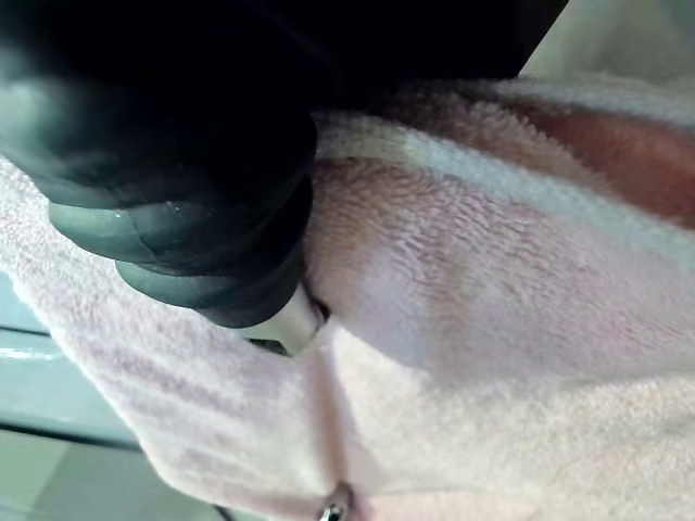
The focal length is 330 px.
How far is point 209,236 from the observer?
2.51 inches

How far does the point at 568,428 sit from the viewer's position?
12.9cm

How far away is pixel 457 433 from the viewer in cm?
14.2

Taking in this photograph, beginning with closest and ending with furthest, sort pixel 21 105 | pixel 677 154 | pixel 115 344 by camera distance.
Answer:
pixel 21 105, pixel 677 154, pixel 115 344

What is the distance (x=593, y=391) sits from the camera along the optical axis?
115 mm

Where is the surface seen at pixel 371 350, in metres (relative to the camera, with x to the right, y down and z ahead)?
(0.012, 0.027, 0.116)

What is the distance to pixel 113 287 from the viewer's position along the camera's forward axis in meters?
0.106

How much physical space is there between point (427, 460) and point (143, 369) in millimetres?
136

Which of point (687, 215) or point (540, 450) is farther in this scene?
point (540, 450)

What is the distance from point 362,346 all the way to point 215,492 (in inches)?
6.57

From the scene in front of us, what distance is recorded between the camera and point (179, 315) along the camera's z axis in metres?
0.109

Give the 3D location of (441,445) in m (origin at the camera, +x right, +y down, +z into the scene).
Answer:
(0.047, 0.078, 0.149)

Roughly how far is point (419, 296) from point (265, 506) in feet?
0.672

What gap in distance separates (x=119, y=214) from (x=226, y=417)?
122mm

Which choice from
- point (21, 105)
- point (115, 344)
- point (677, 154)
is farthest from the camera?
point (115, 344)

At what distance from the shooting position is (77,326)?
11.5 cm

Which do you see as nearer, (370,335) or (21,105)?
(21,105)

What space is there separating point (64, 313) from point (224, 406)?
72 millimetres

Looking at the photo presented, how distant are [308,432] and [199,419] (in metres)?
0.053

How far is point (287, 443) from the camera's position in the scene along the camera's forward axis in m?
0.163

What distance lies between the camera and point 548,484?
0.152 m

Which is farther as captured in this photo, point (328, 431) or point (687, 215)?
point (328, 431)

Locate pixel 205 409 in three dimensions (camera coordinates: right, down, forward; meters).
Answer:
(-0.061, 0.063, 0.150)
